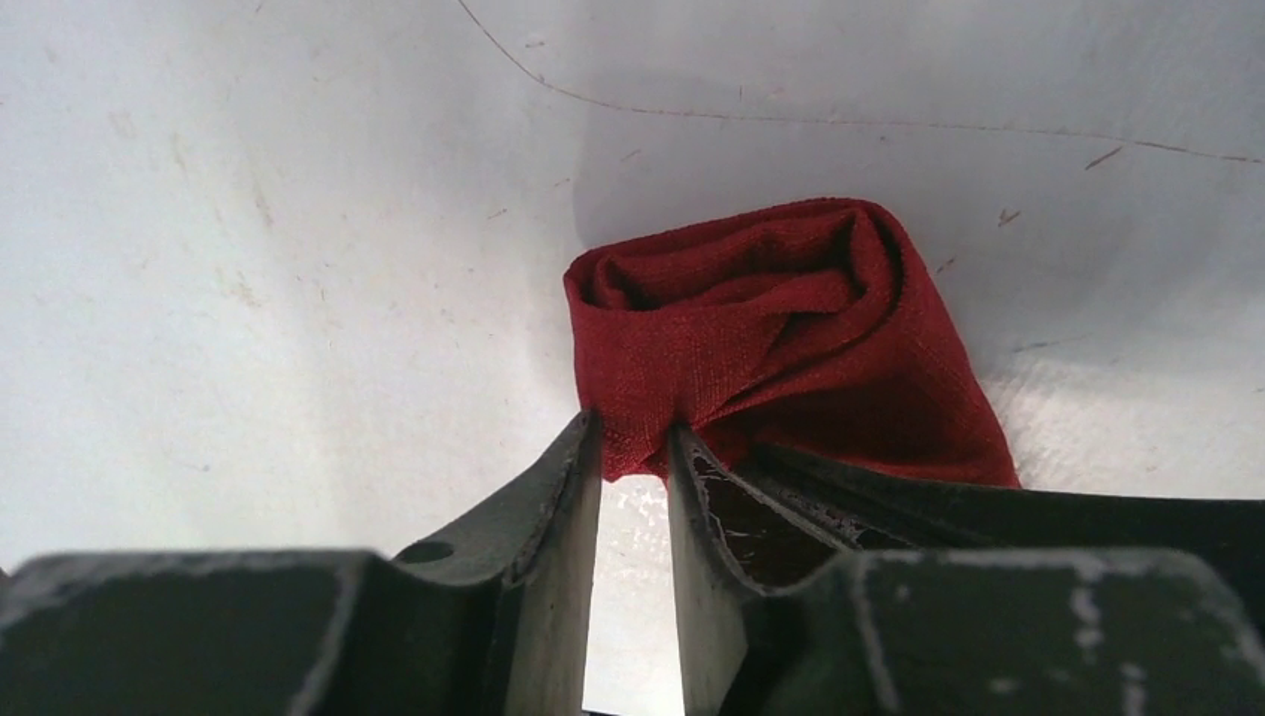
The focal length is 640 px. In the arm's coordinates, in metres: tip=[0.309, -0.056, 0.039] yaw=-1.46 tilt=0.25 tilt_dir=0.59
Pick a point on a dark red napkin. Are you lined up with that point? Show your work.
Dark red napkin: at (766, 334)
Going straight down, the gripper lands at: (629, 437)
Offset right in the image ≈ 0.028 m
Offset up in the image ≈ 0.030 m
Image right, in the arm's axes = (cos(yaw), sin(yaw)) = (cos(-1.46), sin(-1.46)) = (0.111, -0.994)
Image up, in the arm's axes = (-sin(yaw), cos(yaw)) = (0.994, 0.111)
Move = offset right * image right + offset up * image up = 0.028 * (0.111, -0.994) + 0.030 * (0.994, 0.111) = (0.033, -0.025) m
New position = tip + move = (0.309, -0.056) + (0.033, -0.025) = (0.342, -0.081) m
Distance to move = sqrt(0.033^2 + (-0.025)^2) = 0.041 m
Lined up (within 0.02 m)? 0.041 >= 0.02, so no
